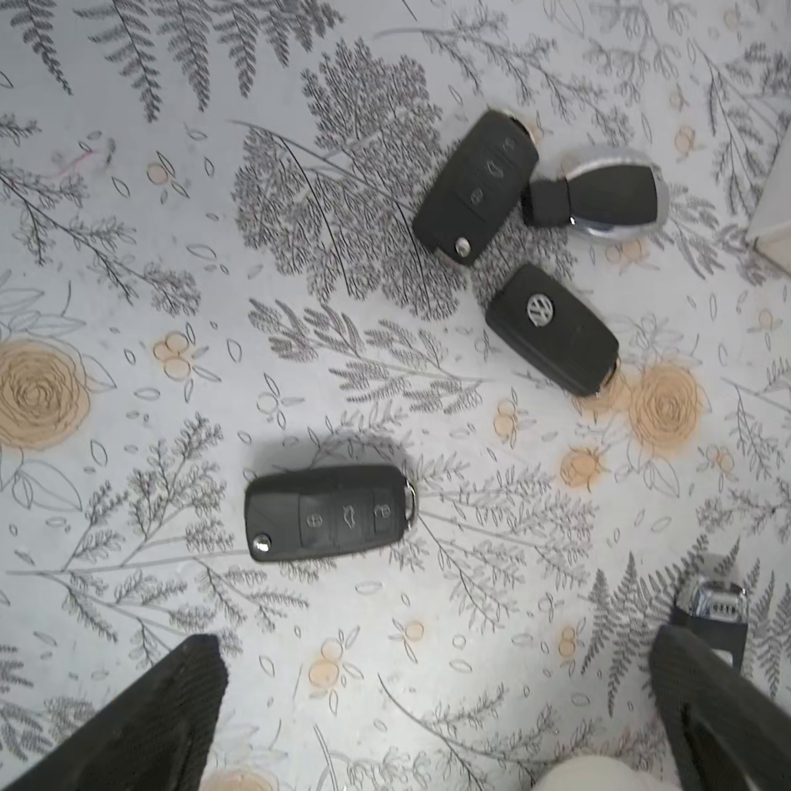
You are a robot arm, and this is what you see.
In this image, the key sits on the gripper's left.
In the gripper's forward direction, the gap from the tips to the key measures 0.08 meters.
